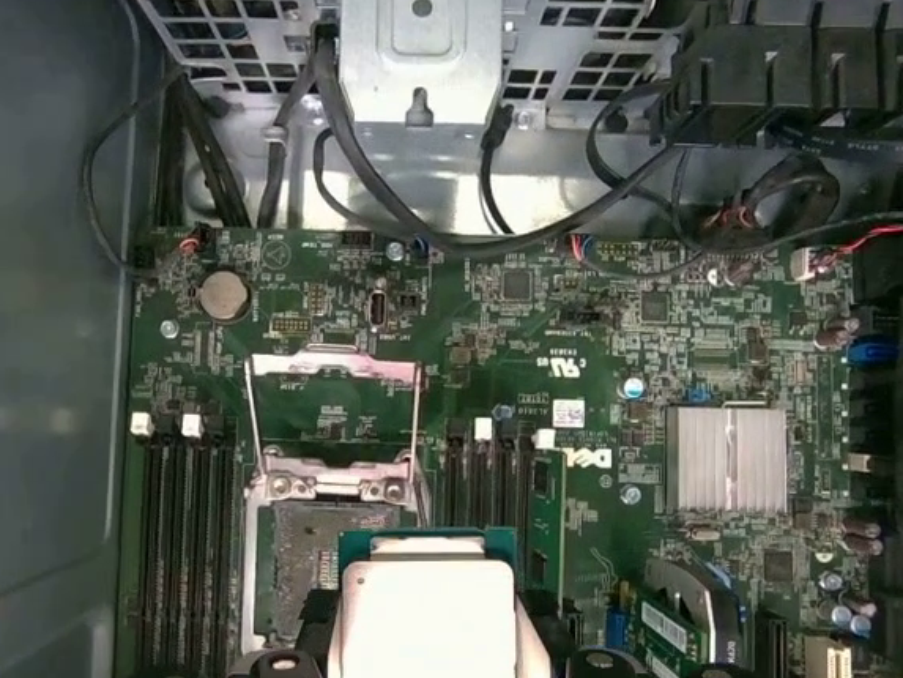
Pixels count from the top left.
Query: From which side should air be blown at the silver heatsink to move it away from the photo's middle, left or right?
Result: left
Query: If the camera were level and pointing due south, would the silver heatsink be toward the east or west?
Result: west
